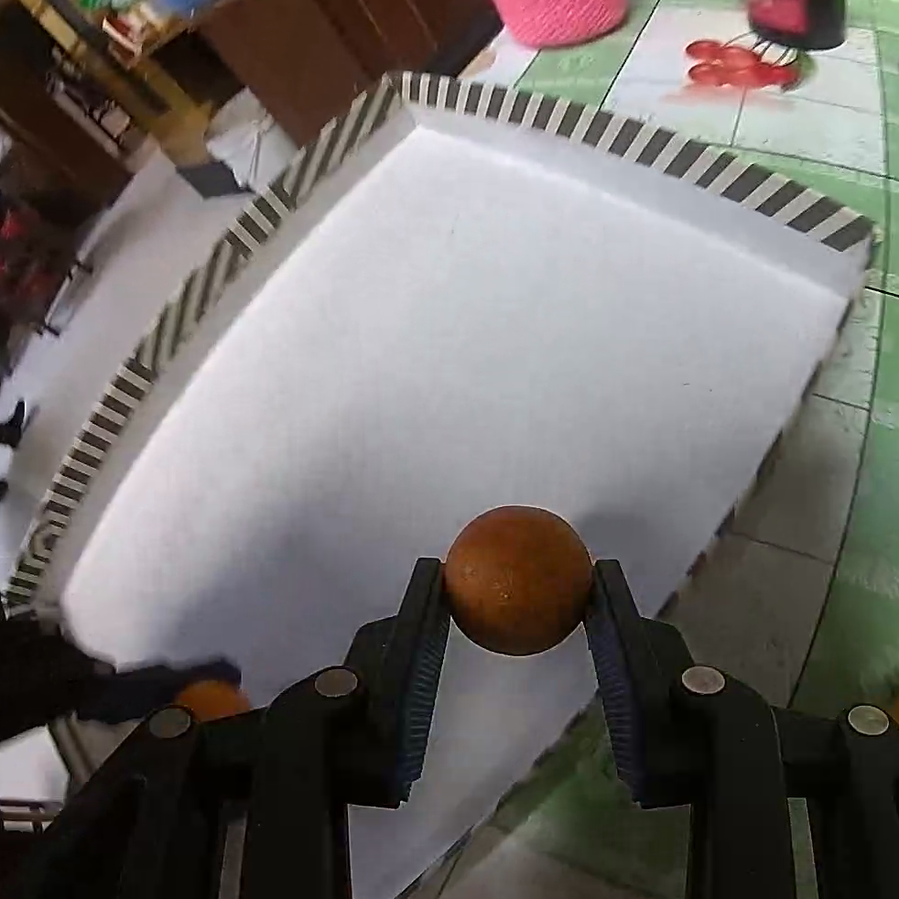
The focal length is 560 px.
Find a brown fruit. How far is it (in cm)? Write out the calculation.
Pixel: (516, 570)
Edges: (517, 506), (517, 655)
Size in pixels = 655 − 506 = 149 px
Real size ≈ 3.0 cm
Distance from the camera = focal length × real size ÷ size in pixels = 560 × 3.0 ÷ 149 = 11.3 cm
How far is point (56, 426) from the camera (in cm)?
179.4
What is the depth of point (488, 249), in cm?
21.1
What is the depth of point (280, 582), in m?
0.185
